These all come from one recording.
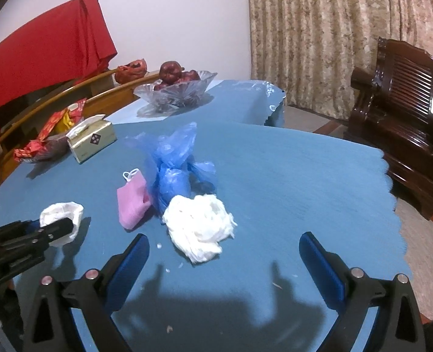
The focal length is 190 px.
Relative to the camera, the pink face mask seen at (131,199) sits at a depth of 196 mm.
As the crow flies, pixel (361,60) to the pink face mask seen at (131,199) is 2013 mm.
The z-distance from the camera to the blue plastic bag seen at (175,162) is 184 mm.
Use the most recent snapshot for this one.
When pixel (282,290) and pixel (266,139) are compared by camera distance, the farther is pixel (266,139).
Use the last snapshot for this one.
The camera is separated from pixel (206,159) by 290 mm.
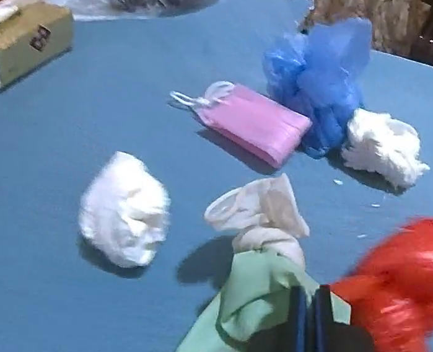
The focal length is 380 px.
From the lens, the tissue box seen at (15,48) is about 330 mm away.
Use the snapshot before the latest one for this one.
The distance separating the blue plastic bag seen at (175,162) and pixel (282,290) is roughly 155 mm.
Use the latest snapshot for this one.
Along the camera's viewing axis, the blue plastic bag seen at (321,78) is 259 mm out.
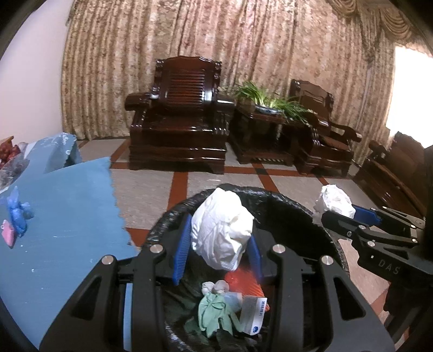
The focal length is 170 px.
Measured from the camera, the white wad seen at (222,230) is 97 mm away.
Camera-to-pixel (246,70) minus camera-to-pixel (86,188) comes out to 1305 mm.
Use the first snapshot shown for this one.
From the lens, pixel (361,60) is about 1075 mm away.
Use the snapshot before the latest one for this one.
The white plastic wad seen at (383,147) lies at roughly 237 mm from the camera.
